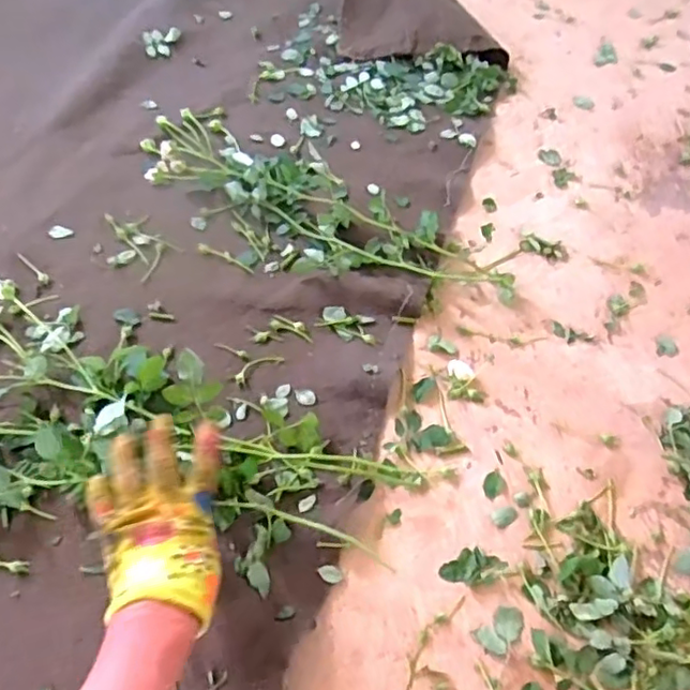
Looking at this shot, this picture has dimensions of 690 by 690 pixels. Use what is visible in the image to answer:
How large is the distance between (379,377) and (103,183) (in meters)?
0.44

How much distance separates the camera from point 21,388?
66.7 centimetres

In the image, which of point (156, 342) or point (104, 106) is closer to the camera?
point (156, 342)

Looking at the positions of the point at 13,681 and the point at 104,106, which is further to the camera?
the point at 104,106

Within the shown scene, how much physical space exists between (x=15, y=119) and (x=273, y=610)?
2.364 feet

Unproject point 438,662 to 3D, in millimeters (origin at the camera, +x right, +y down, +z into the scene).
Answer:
(80, 271, 563)

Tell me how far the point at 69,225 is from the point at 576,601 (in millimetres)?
686

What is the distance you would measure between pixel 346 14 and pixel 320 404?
2.052 feet

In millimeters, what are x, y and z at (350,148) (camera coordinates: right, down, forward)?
(8, -259, 871)

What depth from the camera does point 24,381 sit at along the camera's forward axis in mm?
664

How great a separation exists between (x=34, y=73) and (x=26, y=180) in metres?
0.21

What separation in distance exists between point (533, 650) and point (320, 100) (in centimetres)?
72.6

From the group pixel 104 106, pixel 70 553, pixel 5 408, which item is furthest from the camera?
pixel 104 106

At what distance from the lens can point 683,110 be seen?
0.91 metres

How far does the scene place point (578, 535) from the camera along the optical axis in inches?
24.35

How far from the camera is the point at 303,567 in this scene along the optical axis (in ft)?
1.97

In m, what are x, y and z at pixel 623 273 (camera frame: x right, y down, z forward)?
(0.331, -0.085, 0.786)

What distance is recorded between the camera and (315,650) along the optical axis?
56.1 centimetres

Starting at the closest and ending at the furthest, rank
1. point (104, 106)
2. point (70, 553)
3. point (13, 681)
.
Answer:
point (13, 681) → point (70, 553) → point (104, 106)

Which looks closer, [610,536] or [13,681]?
[13,681]

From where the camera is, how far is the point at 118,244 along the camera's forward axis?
2.563 feet

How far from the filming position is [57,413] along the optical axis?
662mm

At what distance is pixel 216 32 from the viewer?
97.5 centimetres
